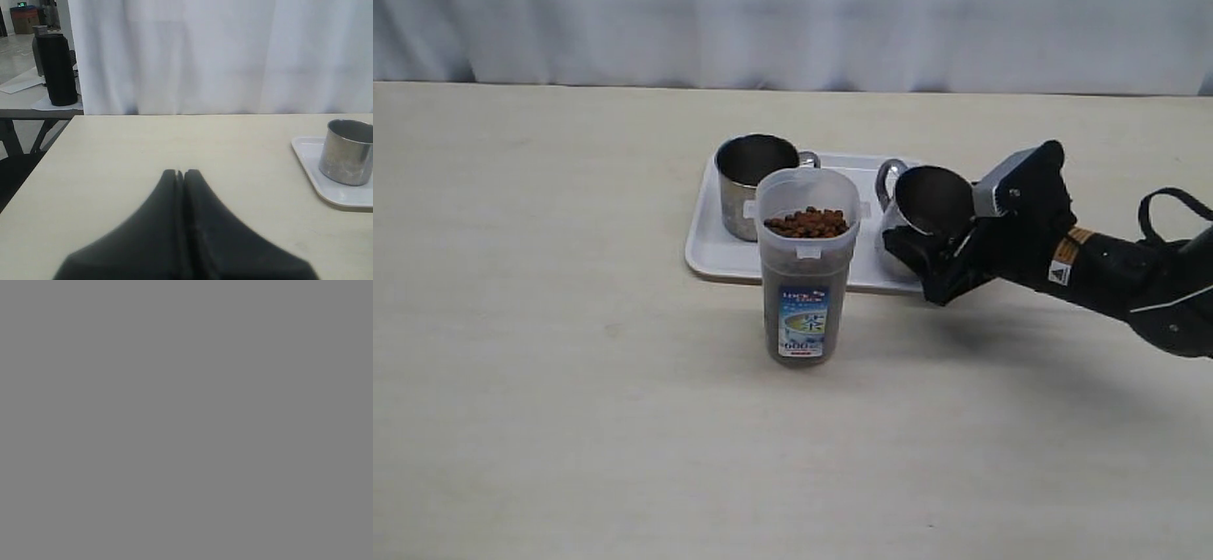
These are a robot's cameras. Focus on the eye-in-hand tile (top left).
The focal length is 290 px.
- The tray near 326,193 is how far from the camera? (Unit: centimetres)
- Its depth is about 43.9 cm.
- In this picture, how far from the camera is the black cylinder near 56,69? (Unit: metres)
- Close to 0.735 m.
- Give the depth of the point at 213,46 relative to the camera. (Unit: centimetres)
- About 62.0 cm.
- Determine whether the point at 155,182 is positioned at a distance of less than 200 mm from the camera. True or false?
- false
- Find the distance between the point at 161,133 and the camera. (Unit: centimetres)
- 61.6 cm or so.
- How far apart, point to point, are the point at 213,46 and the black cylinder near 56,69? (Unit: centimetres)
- About 40.7 cm apart.
